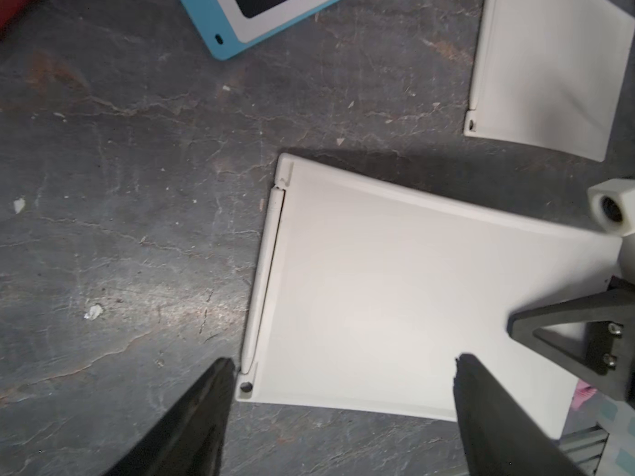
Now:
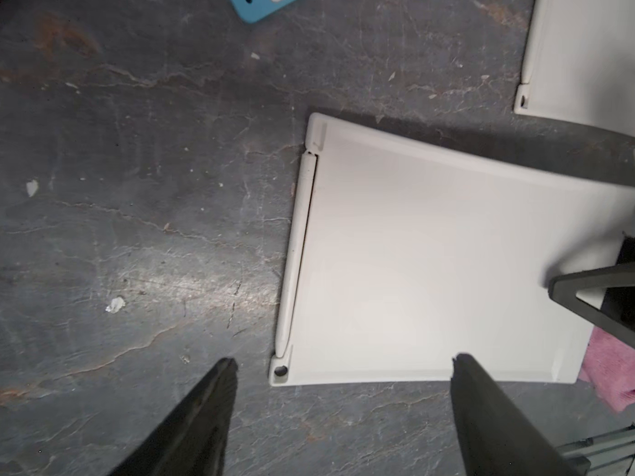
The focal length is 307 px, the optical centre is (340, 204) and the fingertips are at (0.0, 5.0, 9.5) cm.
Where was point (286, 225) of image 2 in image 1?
[256, 237]
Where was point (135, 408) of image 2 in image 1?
[109, 411]
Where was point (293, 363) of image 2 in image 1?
[258, 379]
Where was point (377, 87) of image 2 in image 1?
[338, 114]
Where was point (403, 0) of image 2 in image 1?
[359, 39]
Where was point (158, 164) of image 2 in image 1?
[136, 183]
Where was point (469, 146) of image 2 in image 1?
[424, 165]
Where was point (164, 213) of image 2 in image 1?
[141, 227]
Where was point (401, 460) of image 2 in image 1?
[370, 461]
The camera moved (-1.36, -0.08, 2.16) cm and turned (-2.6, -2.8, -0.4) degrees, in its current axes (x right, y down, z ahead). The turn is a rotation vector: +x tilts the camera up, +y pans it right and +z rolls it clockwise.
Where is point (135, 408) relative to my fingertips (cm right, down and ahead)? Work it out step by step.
In image 1: (109, 411)
Lens distortion: small
Corrected for the turn = (109, 411) rotated by (2.6, 2.8, 0.4) degrees = (136, 383)
Disparity in y = 383 - 408 = -25 px
Pixels from centre = 383 - 204 = 179 px
Depth = (focal length * move down - pixels from centre * move ahead) / disparity = (307 * (-0.08) - 179 * 2.16) / (-25) = (-24.56 - 386.64) / (-25) = -411.2 / (-25) = 16.4 cm
Right of the camera ≈ -11.0 cm
Down from the camera ≈ 10.2 cm
Offset = (right, down, depth) - fingertips = (-11.0, 10.2, 16.4) - (0.0, 5.0, 9.5) = (-11.0, 5.2, 6.9) cm
Would the fingertips close on that exact spot? no
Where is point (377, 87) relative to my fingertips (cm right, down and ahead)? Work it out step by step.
In image 1: (338, 114)
Lens distortion: small
Corrected for the turn = (338, 114) rotated by (2.6, 2.8, 0.4) degrees = (354, 99)
Disparity in x = 354 - 377 = -23 px
Pixels from centre = 354 - 340 = 14 px
Depth = (focal length * move right - pixels from centre * move ahead) / disparity = (307 * (-1.36) - 14 * 2.16) / (-23) = (-417.52 - 30.24) / (-23) = -447.76 / (-23) = 19.5 cm
Right of the camera ≈ 2.4 cm
Down from the camera ≈ -6.9 cm
Offset = (right, down, depth) - fingertips = (2.4, -6.9, 19.5) - (0.0, 5.0, 9.5) = (2.4, -11.9, 10.0) cm
Would the fingertips close on that exact spot? no
